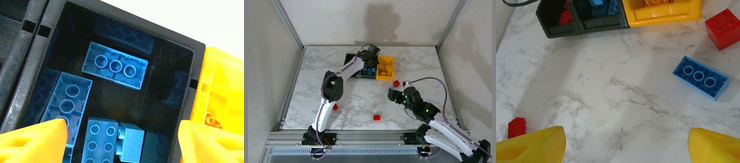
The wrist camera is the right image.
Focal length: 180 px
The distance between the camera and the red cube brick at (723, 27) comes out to 214 mm.
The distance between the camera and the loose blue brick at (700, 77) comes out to 231 mm.
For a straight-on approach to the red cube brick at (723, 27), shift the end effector 119 mm to the right and 28 mm up.
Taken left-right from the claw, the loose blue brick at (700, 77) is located 97 mm to the right.
